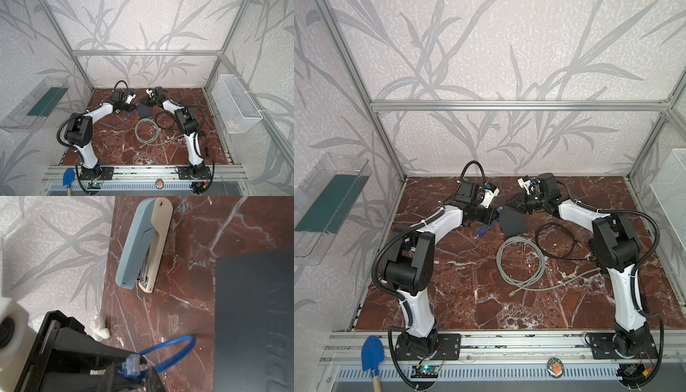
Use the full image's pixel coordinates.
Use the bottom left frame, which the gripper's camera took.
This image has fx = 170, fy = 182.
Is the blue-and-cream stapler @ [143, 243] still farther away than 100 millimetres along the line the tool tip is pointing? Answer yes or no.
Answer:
yes
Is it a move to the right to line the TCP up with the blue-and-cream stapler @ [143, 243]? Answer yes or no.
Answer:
yes
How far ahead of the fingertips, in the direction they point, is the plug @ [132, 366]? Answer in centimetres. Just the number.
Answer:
2.4
